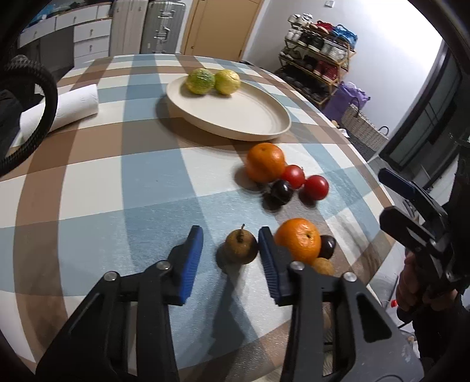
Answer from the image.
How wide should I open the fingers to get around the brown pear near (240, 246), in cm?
2.4 centimetres
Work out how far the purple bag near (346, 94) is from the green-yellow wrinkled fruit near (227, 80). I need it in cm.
136.0 centimetres
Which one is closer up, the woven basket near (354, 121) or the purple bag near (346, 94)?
the woven basket
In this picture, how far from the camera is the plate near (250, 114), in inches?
11.2 inches
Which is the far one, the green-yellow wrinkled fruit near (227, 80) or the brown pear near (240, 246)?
the green-yellow wrinkled fruit
